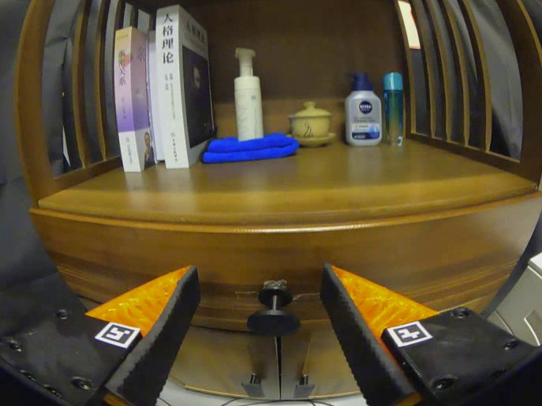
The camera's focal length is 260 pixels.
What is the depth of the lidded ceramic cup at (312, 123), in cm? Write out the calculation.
Physical size ≈ 6.8 cm
Edges: (290, 127), (331, 121)
Size in pixels = √((331 - 290)² + (127 - 121)²) = 41 px
Distance from the camera = focal length × physical size / size in pixels = 260 × 6.8 / 41 = 43.1 cm
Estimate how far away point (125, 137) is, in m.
0.308
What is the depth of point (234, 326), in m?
0.177
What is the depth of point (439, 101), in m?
0.336
